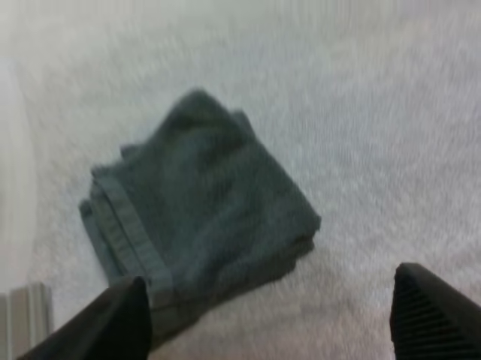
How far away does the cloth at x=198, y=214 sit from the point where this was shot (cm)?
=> about 34.4 cm
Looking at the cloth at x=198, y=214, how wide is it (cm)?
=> about 15.6 cm
